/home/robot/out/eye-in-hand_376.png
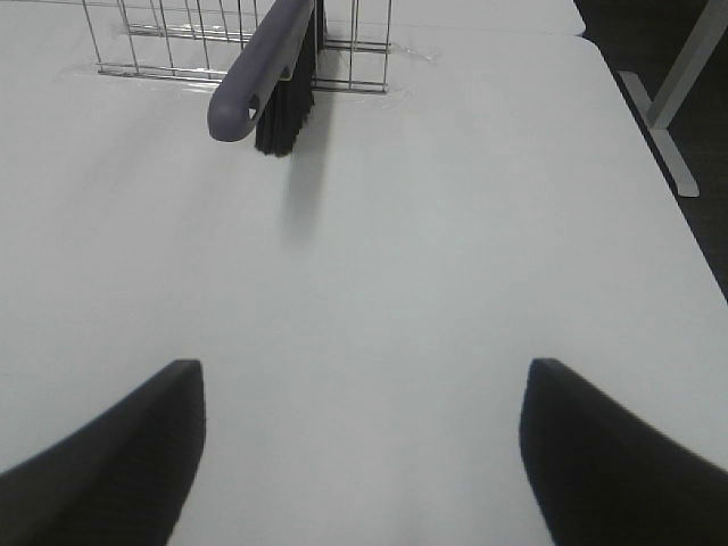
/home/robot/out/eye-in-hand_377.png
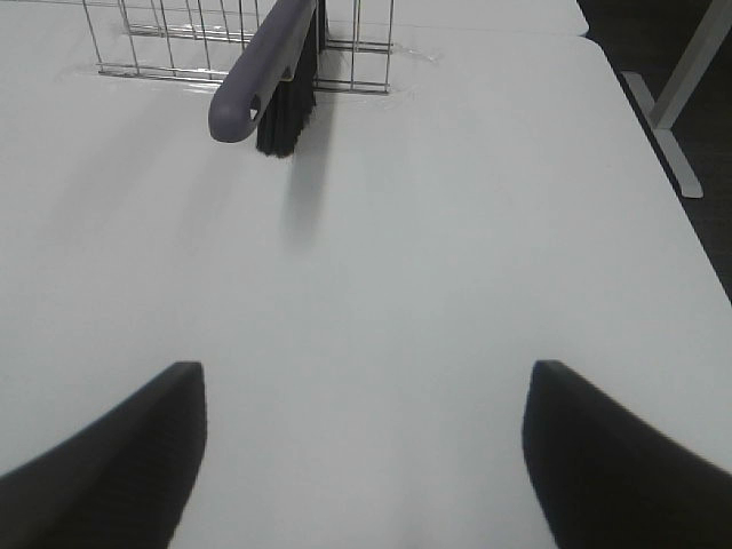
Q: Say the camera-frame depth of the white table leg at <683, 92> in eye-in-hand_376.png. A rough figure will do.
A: 166 centimeters
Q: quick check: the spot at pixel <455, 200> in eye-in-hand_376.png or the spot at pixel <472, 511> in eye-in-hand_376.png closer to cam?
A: The spot at pixel <472, 511> in eye-in-hand_376.png
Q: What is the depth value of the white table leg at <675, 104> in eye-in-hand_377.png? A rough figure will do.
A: 169 centimeters
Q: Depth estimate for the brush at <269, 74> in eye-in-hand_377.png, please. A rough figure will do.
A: 39 centimeters
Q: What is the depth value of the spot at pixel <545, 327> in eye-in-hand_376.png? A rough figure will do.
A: 42 centimeters
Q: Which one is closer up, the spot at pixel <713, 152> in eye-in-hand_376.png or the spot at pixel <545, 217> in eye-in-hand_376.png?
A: The spot at pixel <545, 217> in eye-in-hand_376.png
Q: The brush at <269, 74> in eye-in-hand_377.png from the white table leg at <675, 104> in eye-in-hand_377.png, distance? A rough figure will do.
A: 165 centimeters
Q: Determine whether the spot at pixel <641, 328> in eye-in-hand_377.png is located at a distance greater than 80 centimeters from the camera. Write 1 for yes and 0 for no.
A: 0
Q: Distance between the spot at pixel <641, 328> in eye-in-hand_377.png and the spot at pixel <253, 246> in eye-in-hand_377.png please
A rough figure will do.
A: 30 centimeters
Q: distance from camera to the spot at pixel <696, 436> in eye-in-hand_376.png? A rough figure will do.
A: 37 centimeters
